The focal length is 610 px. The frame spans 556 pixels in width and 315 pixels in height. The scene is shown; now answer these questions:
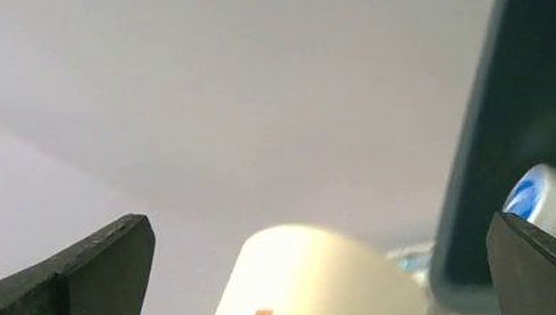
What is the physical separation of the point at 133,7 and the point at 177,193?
1.444ft

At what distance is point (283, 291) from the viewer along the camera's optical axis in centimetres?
63.4

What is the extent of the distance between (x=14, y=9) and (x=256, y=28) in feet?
0.97

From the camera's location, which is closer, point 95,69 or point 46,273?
point 46,273

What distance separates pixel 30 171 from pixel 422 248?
62.9 centimetres

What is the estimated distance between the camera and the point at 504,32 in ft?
1.15

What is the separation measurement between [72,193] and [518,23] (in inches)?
33.26

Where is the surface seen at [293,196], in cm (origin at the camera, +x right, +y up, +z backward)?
(2.4, -5.6, -86.9)

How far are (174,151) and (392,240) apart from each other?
337 mm

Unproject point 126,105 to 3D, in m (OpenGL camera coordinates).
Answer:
(-0.192, 0.067, -0.808)

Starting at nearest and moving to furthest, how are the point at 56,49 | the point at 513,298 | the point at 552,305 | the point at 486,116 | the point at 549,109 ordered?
the point at 552,305, the point at 513,298, the point at 486,116, the point at 549,109, the point at 56,49

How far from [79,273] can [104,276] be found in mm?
12

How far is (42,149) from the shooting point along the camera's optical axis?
40.17 inches

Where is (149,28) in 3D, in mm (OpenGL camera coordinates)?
(-131, 133, -644)

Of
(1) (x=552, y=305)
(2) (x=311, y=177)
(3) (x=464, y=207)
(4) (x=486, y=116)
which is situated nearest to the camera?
(1) (x=552, y=305)

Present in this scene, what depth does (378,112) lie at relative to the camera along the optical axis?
0.63 metres

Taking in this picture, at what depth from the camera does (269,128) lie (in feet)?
2.40

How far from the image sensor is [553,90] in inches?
13.98

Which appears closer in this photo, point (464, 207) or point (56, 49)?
point (464, 207)

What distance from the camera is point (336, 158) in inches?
29.02

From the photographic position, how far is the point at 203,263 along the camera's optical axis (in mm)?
1118

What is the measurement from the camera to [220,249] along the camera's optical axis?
1143mm

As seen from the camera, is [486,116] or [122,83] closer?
[486,116]
